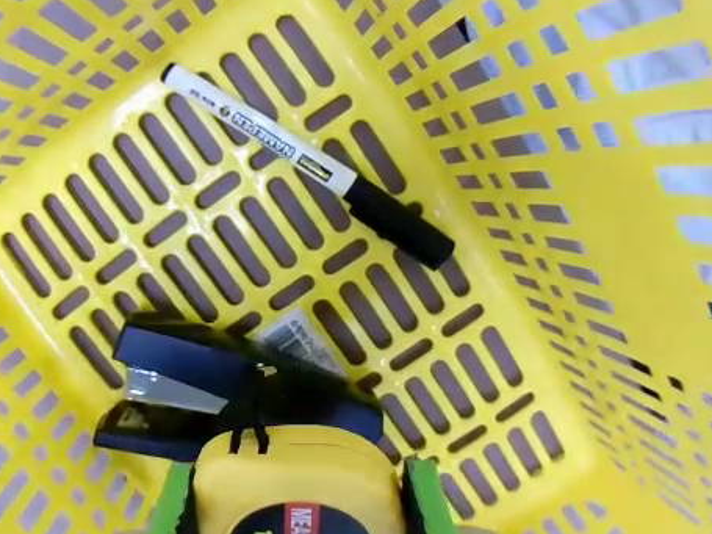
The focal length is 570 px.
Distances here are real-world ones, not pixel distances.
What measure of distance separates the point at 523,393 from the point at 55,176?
24.6cm

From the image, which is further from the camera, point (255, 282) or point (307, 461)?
point (255, 282)

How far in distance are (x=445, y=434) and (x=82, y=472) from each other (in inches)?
6.91

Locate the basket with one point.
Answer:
(550, 126)

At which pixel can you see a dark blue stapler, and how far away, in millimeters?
(224,379), 234 millimeters

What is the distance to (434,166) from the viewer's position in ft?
0.780

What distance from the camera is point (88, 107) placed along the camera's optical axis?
0.222 m

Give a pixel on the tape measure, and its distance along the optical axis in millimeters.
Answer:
(294,528), 124 millimeters

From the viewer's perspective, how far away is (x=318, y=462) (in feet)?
0.408

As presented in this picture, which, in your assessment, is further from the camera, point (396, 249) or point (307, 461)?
point (396, 249)

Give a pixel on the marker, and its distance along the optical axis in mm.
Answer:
[301, 162], 231 mm

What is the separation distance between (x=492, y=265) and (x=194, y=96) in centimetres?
14.7

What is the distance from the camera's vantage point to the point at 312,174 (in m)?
0.232

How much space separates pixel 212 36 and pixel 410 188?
108 millimetres

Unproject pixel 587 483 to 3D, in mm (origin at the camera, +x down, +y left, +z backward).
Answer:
(109, -123, -266)

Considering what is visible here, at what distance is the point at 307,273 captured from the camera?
0.829ft

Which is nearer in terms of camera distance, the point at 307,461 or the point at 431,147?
the point at 307,461

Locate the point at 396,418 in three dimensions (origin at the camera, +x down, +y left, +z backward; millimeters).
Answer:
(73, -20, -269)

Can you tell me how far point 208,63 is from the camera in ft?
0.755

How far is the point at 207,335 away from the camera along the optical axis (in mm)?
241

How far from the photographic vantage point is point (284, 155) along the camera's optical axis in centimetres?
23.2
